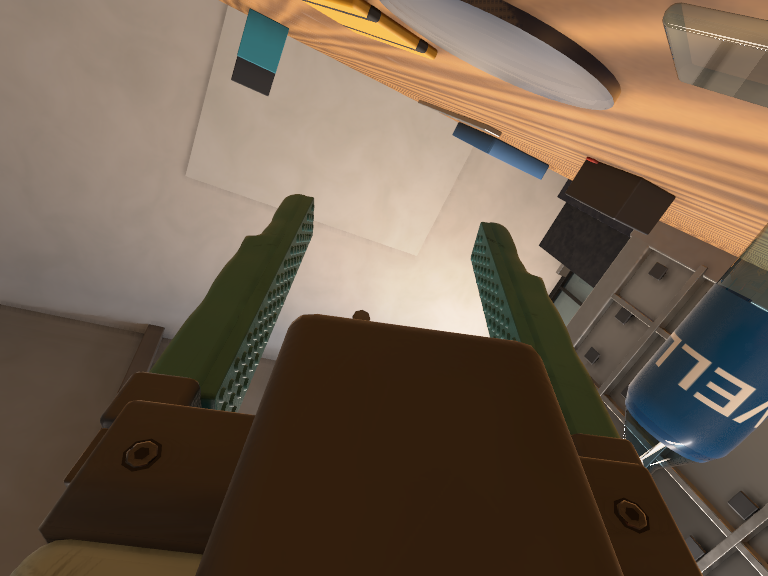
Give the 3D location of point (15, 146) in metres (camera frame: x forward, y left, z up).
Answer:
(2.523, 2.217, 0.851)

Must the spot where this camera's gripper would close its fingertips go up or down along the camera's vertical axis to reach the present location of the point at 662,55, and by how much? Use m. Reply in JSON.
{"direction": "up", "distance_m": 0.031}

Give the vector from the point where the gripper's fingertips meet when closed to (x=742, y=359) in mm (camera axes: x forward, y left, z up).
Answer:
(36, -169, -58)

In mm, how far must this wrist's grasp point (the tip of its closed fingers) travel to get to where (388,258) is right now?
3292

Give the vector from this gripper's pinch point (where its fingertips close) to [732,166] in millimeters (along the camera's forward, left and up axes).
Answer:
(5, -139, 26)

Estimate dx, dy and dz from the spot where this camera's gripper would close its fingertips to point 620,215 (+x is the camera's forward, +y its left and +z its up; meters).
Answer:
(0.221, -0.214, 0.043)

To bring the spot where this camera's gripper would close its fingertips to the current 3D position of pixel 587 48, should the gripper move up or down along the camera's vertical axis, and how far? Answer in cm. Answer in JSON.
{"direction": "up", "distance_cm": 4.4}

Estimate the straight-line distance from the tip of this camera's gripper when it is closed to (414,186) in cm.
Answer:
310.3

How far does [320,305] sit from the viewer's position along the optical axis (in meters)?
3.53

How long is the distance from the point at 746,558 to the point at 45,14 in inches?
143.12

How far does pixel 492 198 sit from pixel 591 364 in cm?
212.0

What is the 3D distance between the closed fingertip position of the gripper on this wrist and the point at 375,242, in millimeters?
3206

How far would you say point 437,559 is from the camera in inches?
1.17

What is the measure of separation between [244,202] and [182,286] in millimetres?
832

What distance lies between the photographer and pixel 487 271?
0.14 m

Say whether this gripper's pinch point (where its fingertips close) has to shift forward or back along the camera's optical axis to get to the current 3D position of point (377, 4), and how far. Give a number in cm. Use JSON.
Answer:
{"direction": "forward", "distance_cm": 3.4}

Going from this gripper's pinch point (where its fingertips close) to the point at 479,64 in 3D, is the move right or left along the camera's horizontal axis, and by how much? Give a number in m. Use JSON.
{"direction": "right", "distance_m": 0.039}

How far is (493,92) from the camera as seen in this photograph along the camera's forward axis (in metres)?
0.30

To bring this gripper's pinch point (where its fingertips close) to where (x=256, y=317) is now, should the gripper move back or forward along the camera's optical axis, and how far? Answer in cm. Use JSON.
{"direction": "back", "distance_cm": 6.7}

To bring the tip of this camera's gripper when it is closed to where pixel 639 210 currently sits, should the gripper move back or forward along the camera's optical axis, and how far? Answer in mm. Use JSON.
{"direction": "forward", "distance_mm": 223}
